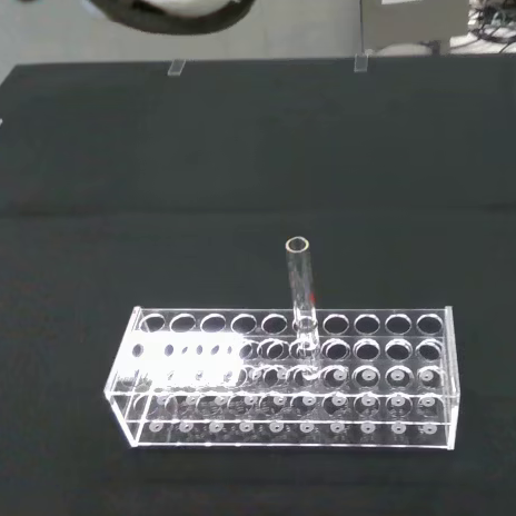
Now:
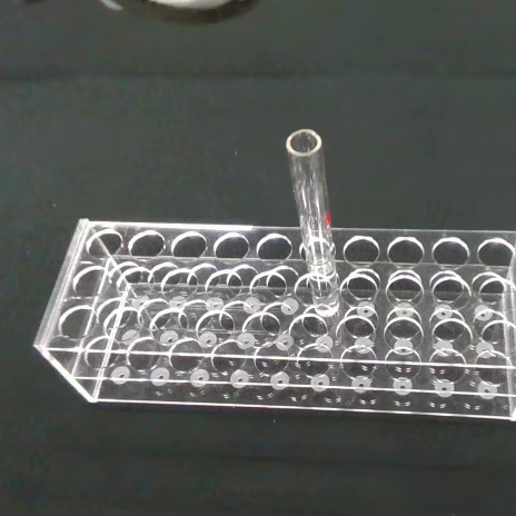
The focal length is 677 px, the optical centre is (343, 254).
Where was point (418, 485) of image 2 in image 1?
[379, 496]
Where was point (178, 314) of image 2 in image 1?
[203, 372]
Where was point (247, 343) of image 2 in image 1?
[253, 393]
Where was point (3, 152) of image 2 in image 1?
[63, 267]
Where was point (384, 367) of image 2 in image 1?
[353, 409]
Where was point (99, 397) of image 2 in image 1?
[139, 441]
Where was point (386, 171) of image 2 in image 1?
[355, 277]
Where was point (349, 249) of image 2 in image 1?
[327, 324]
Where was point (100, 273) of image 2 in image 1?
[148, 344]
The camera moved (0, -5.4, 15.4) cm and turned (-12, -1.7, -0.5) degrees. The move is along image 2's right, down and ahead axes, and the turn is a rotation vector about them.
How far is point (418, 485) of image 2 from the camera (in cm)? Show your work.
Same point in image 1: (379, 496)
Lens distortion: small
Without the rotation = (379, 496) rotated by (12, 1.7, 0.5) degrees = (396, 346)
Parallax in y = 346 - 485 = -139 px
Pixels from centre = 346 - 254 = 92 px
Depth = (focal length * move down - pixels from centre * move ahead) / parallax = (677 * (-5.4) - 92 * 15.4) / (-139) = (-3655.8 - 1416.8) / (-139) = -5072.6 / (-139) = 36.5 cm
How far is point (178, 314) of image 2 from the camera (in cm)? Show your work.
Same point in image 1: (203, 372)
Lens distortion: small
Without the rotation = (203, 372) rotated by (12, 1.7, 0.5) degrees = (225, 228)
Parallax in y = 228 - 314 = -86 px
Pixels from centre = 228 - 254 = -26 px
Depth = (focal length * move down - pixels from centre * move ahead) / parallax = (677 * (-5.4) - (-26) * 15.4) / (-86) = (-3655.8 - (-400.4)) / (-86) = -3255.4 / (-86) = 37.9 cm
